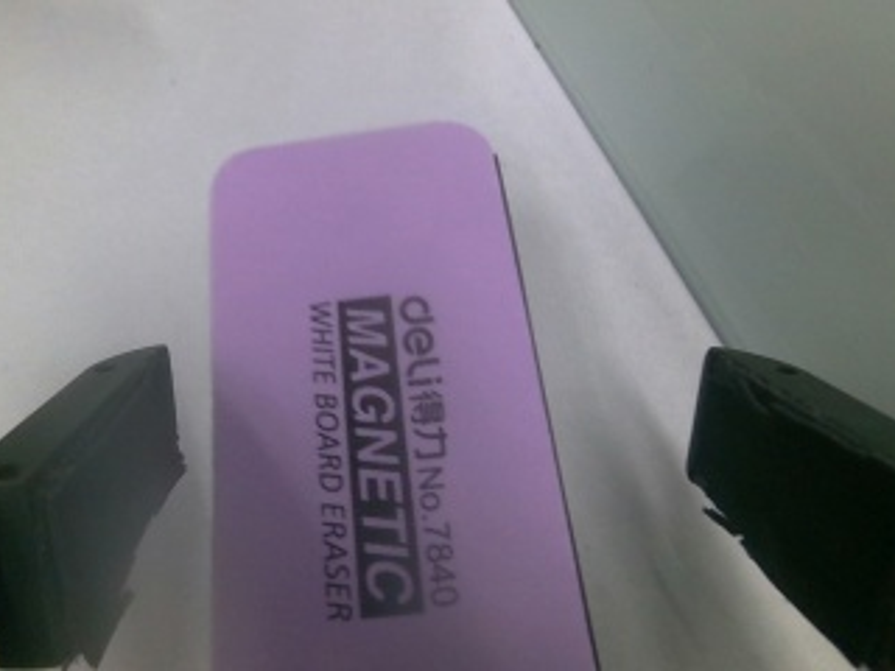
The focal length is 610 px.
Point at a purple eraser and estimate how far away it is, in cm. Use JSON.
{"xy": [395, 554], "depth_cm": 8.2}
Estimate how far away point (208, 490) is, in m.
0.117
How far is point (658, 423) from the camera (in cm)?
11.3
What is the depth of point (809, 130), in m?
0.095
